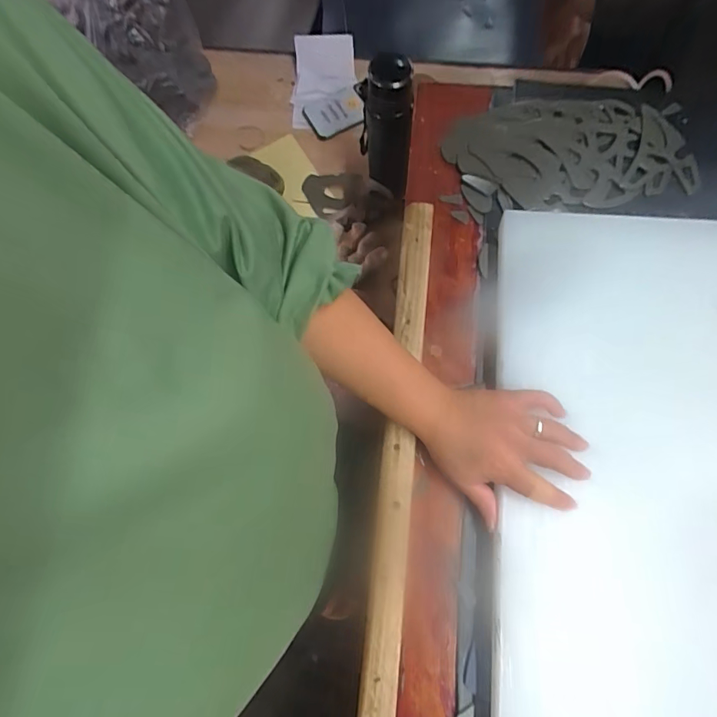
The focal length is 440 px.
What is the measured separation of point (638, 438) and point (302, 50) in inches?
38.23

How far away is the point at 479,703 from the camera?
33.6cm

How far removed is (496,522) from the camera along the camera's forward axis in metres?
0.373

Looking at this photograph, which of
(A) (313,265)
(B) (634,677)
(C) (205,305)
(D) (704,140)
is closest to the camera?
(C) (205,305)

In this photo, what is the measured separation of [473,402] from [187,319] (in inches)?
10.01

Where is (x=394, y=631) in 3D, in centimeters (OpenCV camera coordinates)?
(3.2, 24.0, 35.4)

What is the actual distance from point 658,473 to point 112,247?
0.613 m

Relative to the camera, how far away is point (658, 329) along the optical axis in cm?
52.0

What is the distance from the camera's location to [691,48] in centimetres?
96.2

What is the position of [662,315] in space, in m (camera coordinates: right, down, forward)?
(0.368, -0.049, 0.512)

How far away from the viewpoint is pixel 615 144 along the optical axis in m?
0.536

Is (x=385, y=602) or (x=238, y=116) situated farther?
(x=238, y=116)

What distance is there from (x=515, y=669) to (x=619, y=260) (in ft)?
1.552

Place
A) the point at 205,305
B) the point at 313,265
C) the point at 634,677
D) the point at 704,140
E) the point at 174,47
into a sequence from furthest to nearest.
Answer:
the point at 174,47
the point at 704,140
the point at 634,677
the point at 313,265
the point at 205,305

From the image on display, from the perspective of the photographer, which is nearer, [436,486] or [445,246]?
[436,486]

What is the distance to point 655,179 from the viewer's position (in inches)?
20.33

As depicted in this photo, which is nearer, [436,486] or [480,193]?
[436,486]

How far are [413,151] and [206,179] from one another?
36.8cm

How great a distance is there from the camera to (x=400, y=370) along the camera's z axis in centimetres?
39.3

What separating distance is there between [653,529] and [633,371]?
0.653ft

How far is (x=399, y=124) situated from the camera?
2.354ft

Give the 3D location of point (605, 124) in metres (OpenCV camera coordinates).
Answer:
(0.302, -0.278, 0.547)

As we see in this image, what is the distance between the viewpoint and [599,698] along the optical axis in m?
0.394
